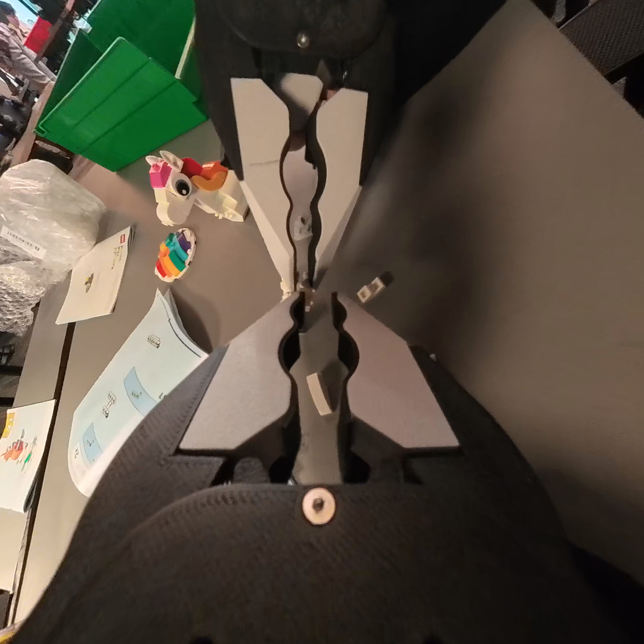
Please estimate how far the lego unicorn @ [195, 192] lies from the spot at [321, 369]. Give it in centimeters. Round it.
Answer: 17 centimeters
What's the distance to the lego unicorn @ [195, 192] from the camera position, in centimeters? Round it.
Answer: 22 centimeters
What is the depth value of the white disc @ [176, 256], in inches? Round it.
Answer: 11 inches
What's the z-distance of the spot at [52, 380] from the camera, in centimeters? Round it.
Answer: 38 centimeters
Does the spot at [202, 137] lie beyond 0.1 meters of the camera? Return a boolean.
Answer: True
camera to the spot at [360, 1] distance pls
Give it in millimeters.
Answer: 116 millimeters
